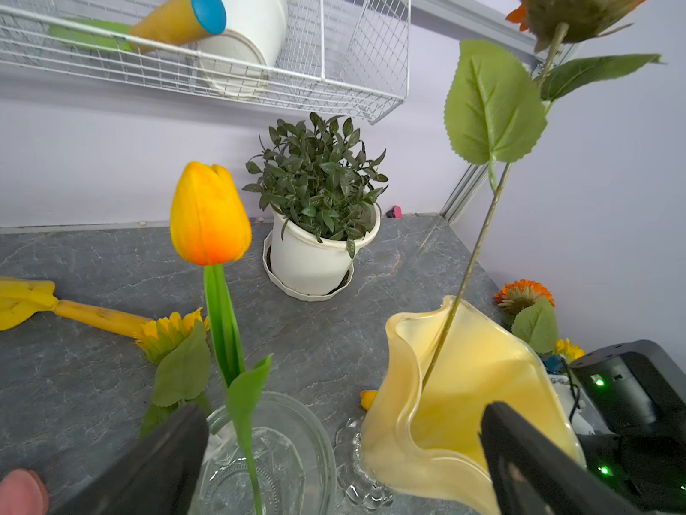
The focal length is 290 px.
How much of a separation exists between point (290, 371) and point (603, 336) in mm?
579

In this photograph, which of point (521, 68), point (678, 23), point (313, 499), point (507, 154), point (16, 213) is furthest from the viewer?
point (678, 23)

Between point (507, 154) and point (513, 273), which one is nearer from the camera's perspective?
point (507, 154)

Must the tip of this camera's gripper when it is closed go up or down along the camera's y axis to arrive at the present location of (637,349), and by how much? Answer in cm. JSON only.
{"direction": "down", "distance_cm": 2.0}

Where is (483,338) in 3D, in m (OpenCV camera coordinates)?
(0.119, 0.064, 0.247)

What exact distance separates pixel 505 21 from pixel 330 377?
1.952 feet

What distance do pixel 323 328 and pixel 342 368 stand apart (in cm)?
6.5

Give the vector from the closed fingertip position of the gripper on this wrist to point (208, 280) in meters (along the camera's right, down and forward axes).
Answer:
(-0.064, -0.039, 0.044)

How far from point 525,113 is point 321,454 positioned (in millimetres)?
265

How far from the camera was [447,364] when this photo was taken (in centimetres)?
26.8

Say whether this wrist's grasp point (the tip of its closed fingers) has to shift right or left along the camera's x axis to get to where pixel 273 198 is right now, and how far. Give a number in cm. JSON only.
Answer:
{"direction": "left", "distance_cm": 8.5}

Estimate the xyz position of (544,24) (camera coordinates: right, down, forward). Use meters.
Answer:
(0.150, -0.163, 0.216)

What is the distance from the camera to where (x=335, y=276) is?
1.461 ft

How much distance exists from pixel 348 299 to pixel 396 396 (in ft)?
0.98

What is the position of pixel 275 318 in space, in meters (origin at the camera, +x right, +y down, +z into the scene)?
(-0.103, 0.086, 0.440)

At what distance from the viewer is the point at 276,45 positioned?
27.6cm

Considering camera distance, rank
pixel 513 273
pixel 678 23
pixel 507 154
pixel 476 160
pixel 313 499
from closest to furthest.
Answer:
pixel 313 499 < pixel 507 154 < pixel 476 160 < pixel 678 23 < pixel 513 273

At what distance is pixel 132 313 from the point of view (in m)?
0.38

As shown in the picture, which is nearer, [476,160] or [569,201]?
[476,160]

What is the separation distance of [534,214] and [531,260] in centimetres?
9.6

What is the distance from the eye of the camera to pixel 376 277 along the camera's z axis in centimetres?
56.6

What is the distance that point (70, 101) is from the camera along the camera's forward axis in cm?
35.2

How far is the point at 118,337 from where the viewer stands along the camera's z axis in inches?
13.96

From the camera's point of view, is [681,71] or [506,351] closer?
[506,351]

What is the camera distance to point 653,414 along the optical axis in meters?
0.23

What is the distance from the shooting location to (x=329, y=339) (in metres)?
0.45

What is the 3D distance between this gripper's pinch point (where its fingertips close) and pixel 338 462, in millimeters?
306
